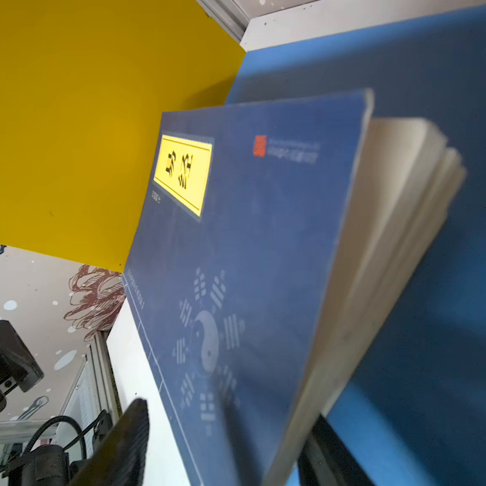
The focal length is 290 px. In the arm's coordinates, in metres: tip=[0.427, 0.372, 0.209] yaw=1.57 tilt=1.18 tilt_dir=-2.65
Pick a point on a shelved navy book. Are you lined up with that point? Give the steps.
Shelved navy book: pixel (294, 212)
Going straight down, the gripper lands at: (225, 412)
Error right in the image: about 0.046 m
Error up in the image: about 0.046 m
Image right, in the arm's axes = (cos(yaw), sin(yaw)) = (cos(1.57), sin(1.57)) = (0.001, 1.000)
Image up, in the arm's axes = (-sin(yaw), cos(yaw)) = (-1.000, 0.001)
Move = error right * image right + error up * image up = 0.046 * (0.001, 1.000) + 0.046 * (-1.000, 0.001) = (-0.046, 0.046) m
New position = tip + move = (0.427, 0.372) + (-0.046, 0.046) = (0.381, 0.418) m
Length of the move = sqrt((-0.046)^2 + 0.046^2) = 0.065 m
Lined up (within 0.02 m)? 0.065 >= 0.02, so no
